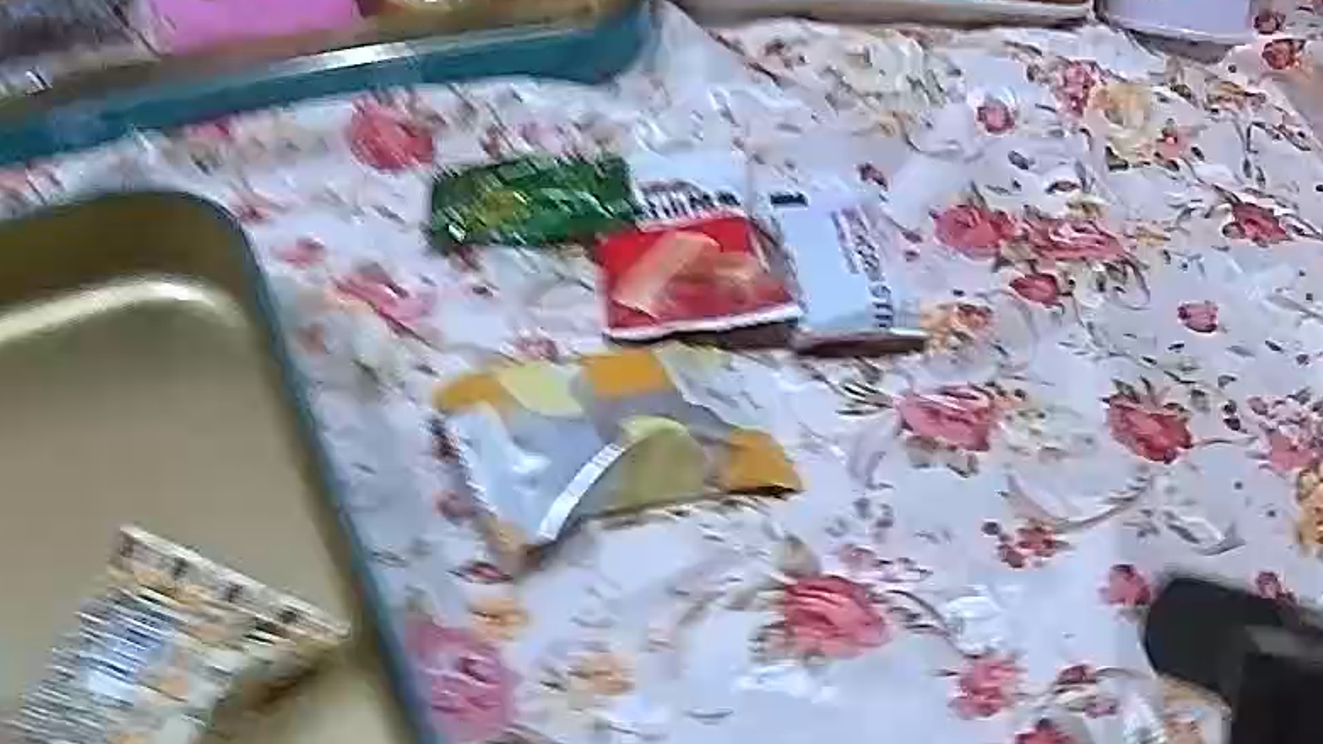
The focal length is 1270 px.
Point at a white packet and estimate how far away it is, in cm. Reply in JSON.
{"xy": [832, 243], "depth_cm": 32.7}
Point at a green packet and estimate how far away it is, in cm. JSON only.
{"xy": [541, 197], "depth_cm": 33.1}
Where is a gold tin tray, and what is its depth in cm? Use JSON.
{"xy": [4, 395], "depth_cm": 28.4}
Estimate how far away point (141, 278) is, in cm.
30.5
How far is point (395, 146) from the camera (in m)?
0.36
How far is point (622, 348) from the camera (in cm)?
30.8
